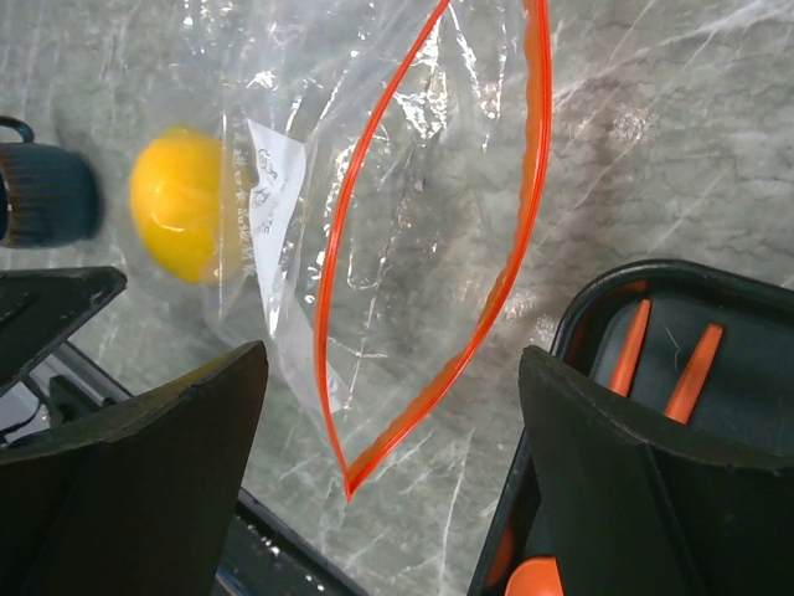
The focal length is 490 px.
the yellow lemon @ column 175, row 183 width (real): 0.06m
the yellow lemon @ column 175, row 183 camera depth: 0.26m
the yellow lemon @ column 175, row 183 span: 0.09m
